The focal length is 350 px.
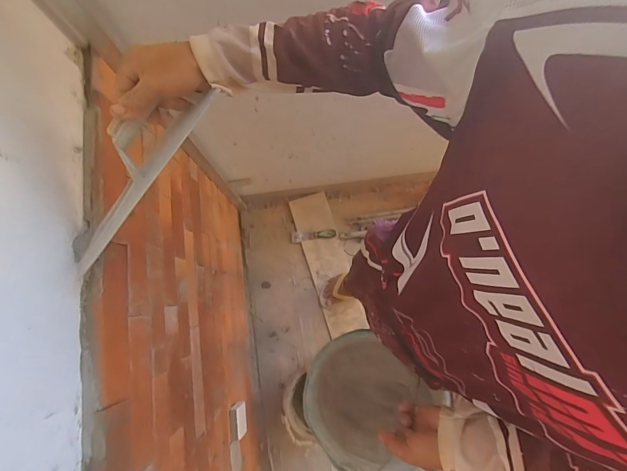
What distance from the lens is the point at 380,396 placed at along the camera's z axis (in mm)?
771

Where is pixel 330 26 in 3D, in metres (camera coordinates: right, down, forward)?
(0.019, -0.235, 0.392)

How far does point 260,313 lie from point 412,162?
32.05 inches

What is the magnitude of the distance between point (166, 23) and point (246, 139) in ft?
1.380

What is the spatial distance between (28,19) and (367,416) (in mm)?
892

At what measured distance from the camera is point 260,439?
4.270 ft

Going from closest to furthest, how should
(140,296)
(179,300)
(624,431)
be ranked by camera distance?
1. (624,431)
2. (140,296)
3. (179,300)

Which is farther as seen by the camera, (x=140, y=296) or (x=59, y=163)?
(x=140, y=296)

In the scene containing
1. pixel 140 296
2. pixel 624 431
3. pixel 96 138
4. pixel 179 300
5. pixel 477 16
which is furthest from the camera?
pixel 179 300

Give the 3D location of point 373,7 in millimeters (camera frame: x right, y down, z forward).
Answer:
(69, -262, 401)

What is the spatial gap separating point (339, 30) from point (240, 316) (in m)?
1.048

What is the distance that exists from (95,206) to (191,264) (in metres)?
0.345

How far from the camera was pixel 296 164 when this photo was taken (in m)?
1.139

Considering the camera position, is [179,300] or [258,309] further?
[258,309]

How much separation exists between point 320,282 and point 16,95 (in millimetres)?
1123

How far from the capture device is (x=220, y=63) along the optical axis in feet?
1.301

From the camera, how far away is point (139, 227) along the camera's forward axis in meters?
0.620

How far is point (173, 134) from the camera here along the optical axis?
45.7 cm

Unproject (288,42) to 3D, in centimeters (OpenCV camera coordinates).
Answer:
(-2.8, -21.7, 39.2)

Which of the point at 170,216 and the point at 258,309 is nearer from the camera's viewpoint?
the point at 170,216

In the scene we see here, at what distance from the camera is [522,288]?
235mm

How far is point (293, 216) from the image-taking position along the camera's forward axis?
57.86 inches

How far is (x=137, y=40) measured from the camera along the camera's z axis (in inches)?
21.88
